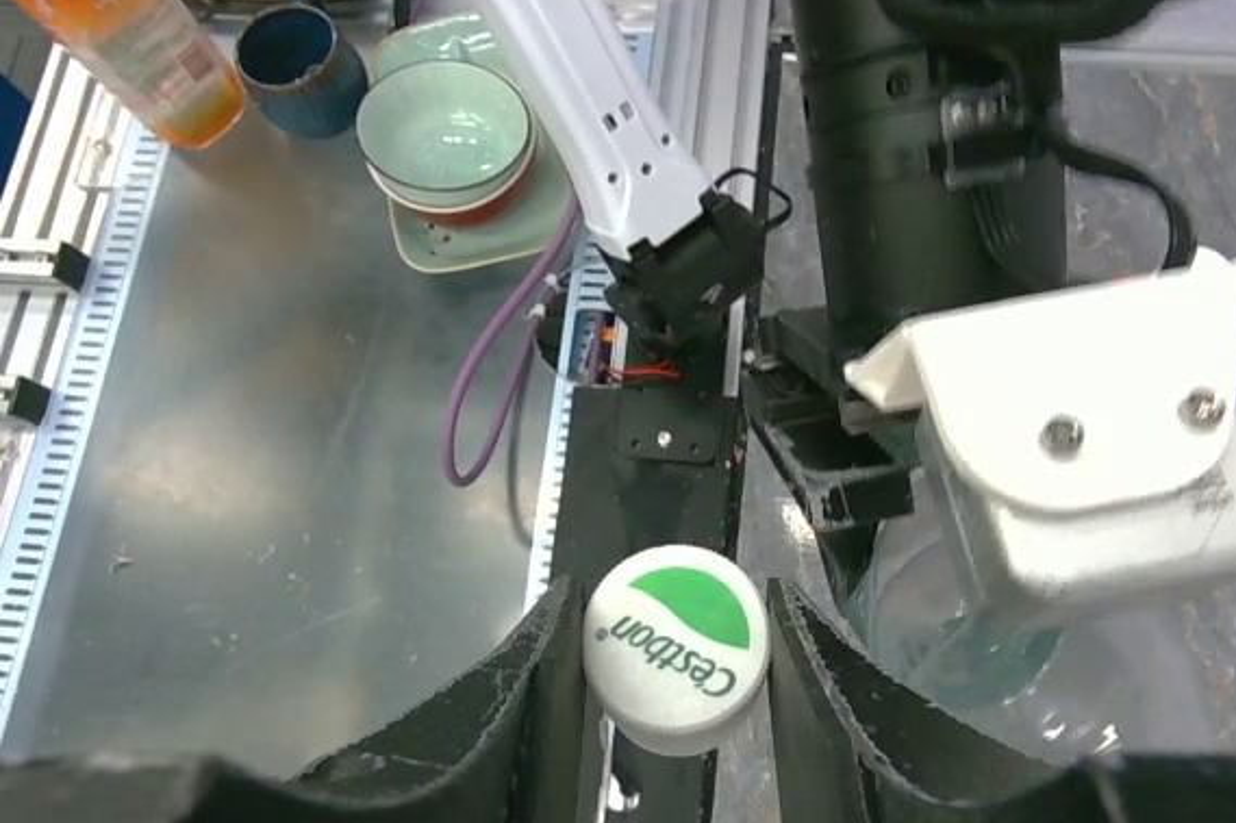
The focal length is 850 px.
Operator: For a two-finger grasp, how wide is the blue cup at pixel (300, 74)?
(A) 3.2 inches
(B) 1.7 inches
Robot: (A)
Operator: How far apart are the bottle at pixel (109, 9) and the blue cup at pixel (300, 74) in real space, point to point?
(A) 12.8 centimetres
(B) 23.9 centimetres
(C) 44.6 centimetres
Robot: (A)
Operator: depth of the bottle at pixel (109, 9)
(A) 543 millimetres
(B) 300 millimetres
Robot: (A)
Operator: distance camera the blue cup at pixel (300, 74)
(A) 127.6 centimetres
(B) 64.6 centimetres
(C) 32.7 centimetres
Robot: (B)
